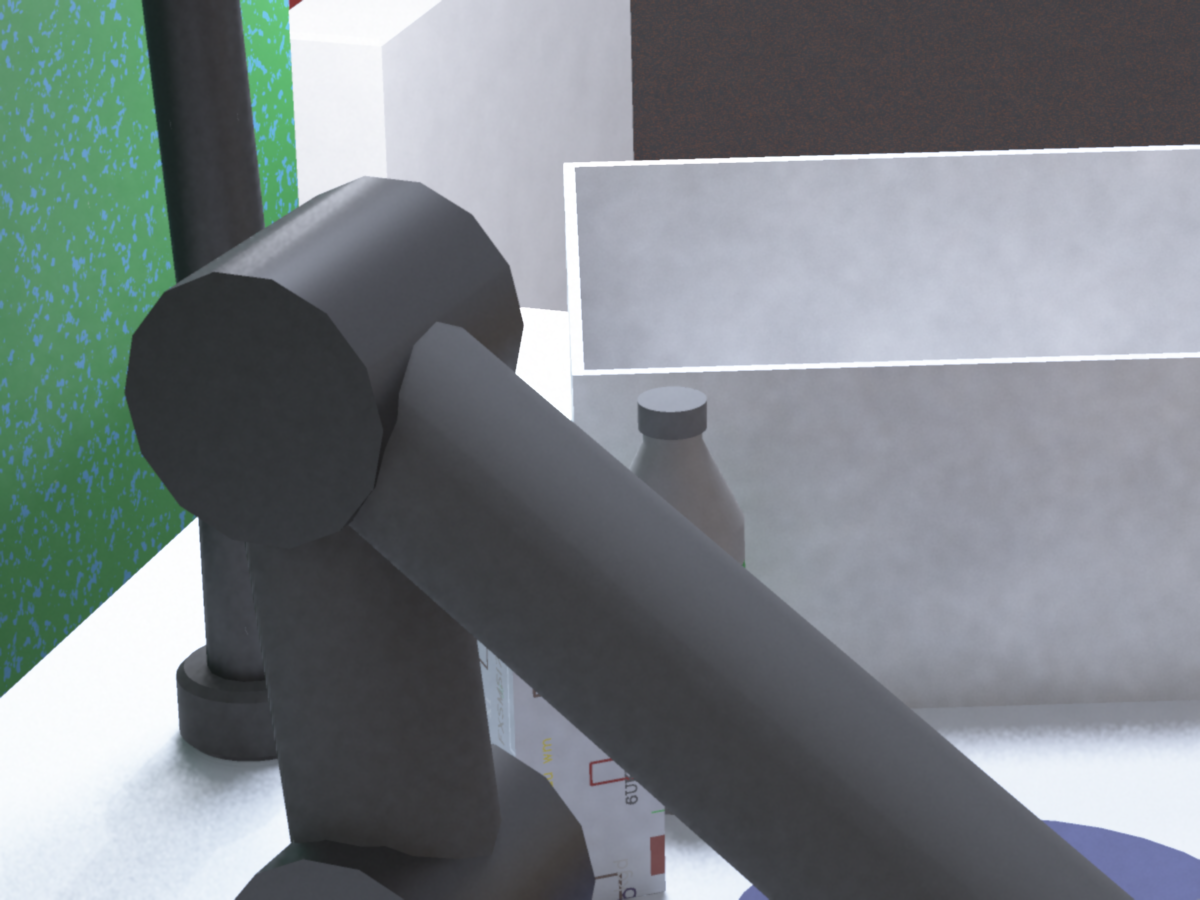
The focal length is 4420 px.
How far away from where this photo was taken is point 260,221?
75.95 inches

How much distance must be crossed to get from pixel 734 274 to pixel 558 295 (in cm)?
132.9

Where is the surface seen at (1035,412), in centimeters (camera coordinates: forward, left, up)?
(198.7, -19.6, 1.7)

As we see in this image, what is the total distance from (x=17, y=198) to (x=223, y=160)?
1.175 feet

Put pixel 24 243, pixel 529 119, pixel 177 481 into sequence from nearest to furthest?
pixel 177 481 < pixel 24 243 < pixel 529 119

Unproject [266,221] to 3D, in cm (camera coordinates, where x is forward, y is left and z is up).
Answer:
(254.3, 19.2, 13.2)

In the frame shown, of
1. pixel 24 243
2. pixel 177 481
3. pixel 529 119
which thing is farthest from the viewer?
pixel 529 119

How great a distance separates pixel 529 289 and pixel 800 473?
1.546 metres

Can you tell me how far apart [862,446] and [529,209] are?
5.051 feet

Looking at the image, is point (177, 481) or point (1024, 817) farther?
point (177, 481)

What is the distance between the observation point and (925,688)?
2037 millimetres

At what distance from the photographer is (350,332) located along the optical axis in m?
1.480

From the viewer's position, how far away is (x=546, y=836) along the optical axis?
1.623m

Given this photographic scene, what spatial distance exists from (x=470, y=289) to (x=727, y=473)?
46.8 cm

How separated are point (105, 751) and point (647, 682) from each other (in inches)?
24.85

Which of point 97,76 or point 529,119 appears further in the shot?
point 529,119

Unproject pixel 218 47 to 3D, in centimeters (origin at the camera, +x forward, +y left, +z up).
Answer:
(188.1, 16.3, 17.1)

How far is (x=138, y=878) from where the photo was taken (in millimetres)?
1902

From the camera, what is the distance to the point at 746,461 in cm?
199.3

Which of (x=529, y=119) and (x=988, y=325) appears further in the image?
(x=529, y=119)

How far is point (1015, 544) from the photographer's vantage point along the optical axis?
6.598 ft

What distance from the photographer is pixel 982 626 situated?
2.026 meters

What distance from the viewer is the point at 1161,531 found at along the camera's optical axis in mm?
2010
